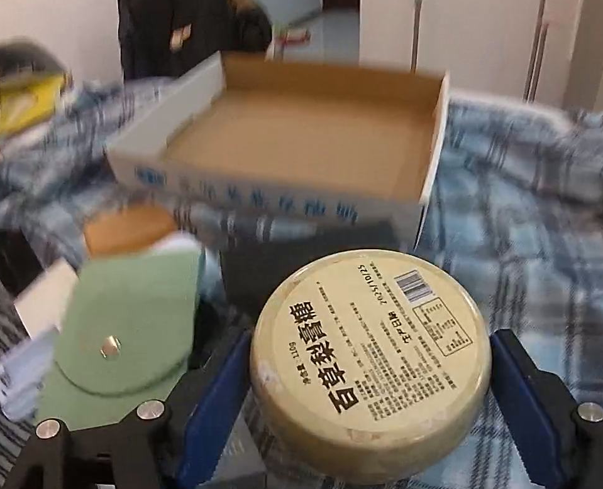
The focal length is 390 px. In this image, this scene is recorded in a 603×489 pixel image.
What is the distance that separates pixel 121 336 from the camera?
148mm

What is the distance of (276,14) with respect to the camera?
3.070 metres

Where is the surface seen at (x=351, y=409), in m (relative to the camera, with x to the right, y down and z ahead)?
(0.011, 0.040, 0.088)

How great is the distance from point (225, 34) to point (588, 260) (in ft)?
4.742

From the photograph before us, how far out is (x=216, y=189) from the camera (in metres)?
0.241

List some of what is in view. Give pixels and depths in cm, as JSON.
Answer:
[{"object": "cloth-covered table", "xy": [589, 265], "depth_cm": 19.7}, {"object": "empty cardboard box", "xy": [300, 140], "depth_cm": 31.7}, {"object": "round tin", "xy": [372, 372], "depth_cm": 9.4}]

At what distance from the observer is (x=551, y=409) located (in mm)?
65

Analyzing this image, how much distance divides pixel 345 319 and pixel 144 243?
0.541 feet

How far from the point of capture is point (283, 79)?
0.368 meters

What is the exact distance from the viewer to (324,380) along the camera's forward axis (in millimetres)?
94

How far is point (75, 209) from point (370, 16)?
5.141 feet

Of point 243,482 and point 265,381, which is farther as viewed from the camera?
point 243,482

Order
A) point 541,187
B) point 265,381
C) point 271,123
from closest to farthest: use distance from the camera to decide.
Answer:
point 265,381
point 541,187
point 271,123

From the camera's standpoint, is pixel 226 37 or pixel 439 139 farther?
pixel 226 37

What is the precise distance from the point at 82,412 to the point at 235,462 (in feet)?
0.209

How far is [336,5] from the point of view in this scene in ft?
12.271

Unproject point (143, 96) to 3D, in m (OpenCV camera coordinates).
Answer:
(-0.185, -0.163, 0.390)

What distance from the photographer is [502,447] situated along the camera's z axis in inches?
5.28
